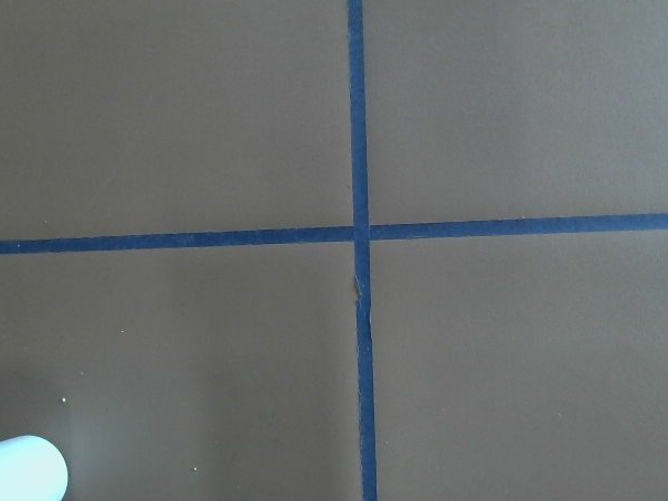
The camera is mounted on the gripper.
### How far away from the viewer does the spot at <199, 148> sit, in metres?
0.352 m from the camera.

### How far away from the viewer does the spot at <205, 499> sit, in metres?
0.351 m from the camera.

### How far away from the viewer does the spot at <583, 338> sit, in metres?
0.328 m from the camera.

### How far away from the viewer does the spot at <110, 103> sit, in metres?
0.357 m from the camera.

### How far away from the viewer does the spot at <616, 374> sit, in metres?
0.326 m from the camera.

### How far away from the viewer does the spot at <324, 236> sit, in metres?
0.343 m from the camera.

